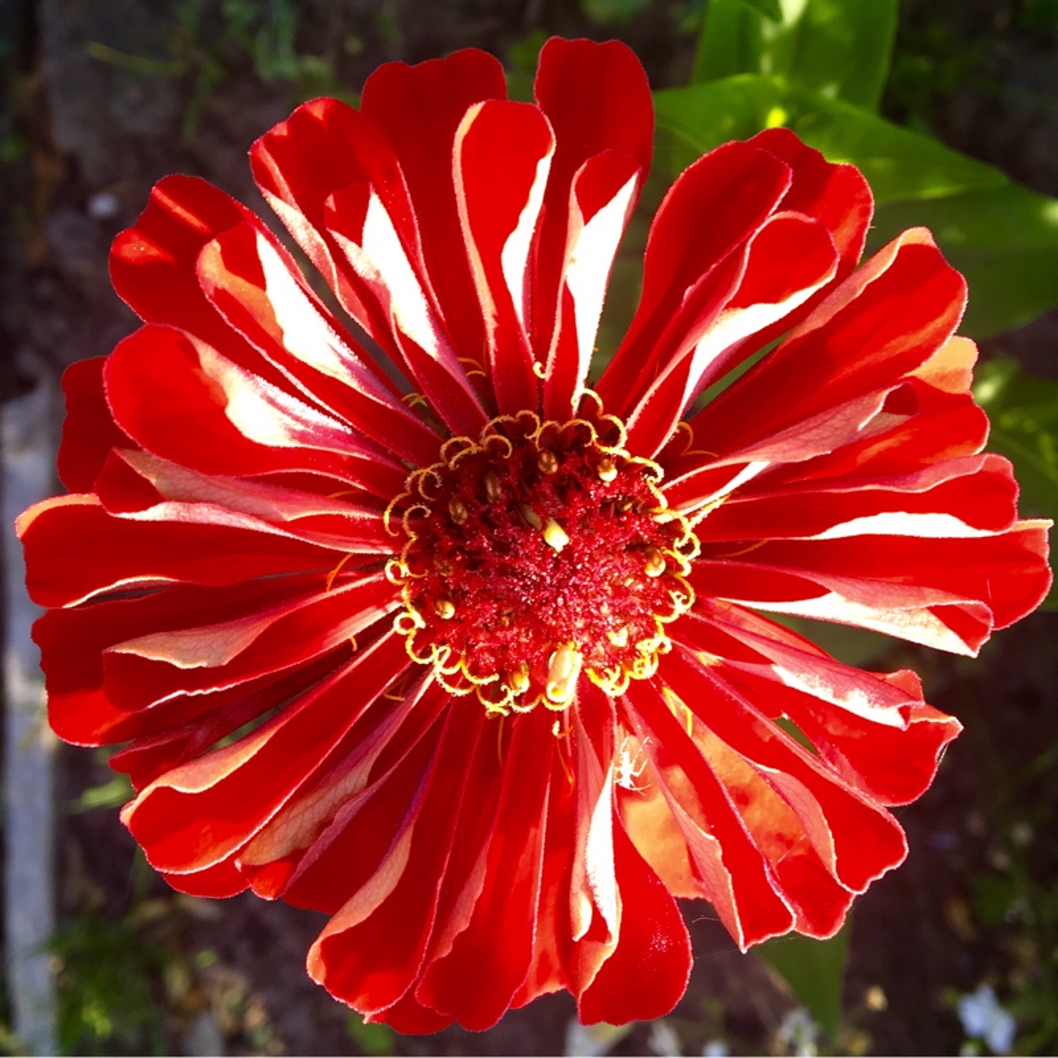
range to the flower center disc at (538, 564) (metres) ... 0.125
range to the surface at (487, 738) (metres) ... 0.135
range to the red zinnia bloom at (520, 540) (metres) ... 0.125
